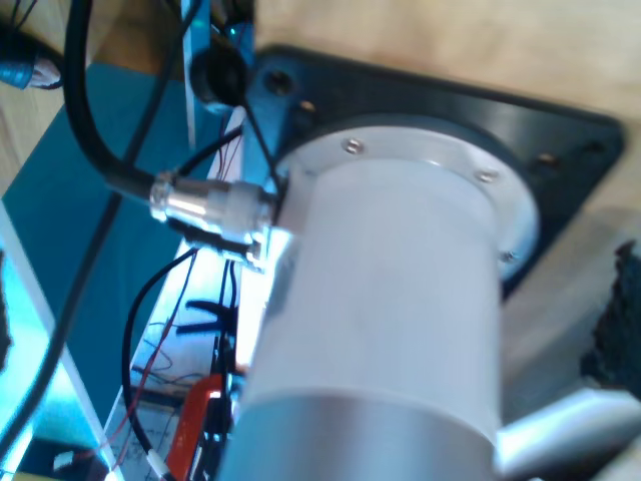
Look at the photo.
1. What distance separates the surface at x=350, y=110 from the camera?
Close to 23.6 cm.
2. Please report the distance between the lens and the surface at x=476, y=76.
That's 22.0 cm.
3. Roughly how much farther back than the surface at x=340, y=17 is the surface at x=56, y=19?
My estimate is 106.1 cm.
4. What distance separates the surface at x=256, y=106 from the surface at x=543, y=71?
Straight line: 10.6 cm.
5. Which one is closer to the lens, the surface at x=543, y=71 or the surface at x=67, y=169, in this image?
Going with the surface at x=543, y=71.
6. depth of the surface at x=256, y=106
Depth: 24.2 cm.
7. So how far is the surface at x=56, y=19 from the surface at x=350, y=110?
About 124.5 cm apart.
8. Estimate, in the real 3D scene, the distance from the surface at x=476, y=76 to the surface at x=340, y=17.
I get 5.3 cm.
